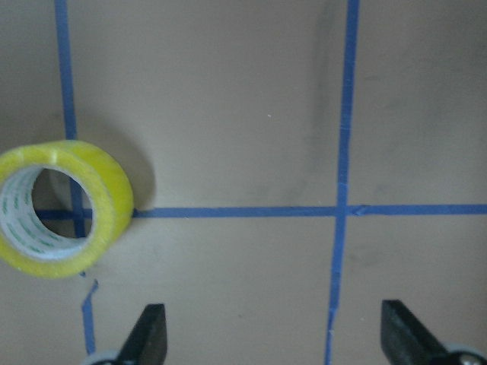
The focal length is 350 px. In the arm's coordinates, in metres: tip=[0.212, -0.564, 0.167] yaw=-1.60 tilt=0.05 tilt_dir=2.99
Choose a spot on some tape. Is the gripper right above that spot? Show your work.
Tape: pixel (44, 254)
Going straight down, the gripper lands at: (259, 219)
Error right in the image ≈ -0.184 m
Error up in the image ≈ -0.018 m
Image right, in the arm's axes = (cos(yaw), sin(yaw)) = (cos(-1.60), sin(-1.60)) = (-0.029, -1.000)
Image up, in the arm's axes = (-sin(yaw), cos(yaw)) = (1.000, -0.029)
Move = error right × image right + error up × image up = -0.184 × (-0.029, -1.000) + (-0.018) × (1.000, -0.029) = (-0.013, 0.185) m
Goal = tip + move = (0.212, -0.564) + (-0.013, 0.185) = (0.199, -0.379) m
Length of the move = √((-0.013)² + 0.185²) = 0.185 m
Lined up (within 0.02 m)? 0.185 ≥ 0.02, so no
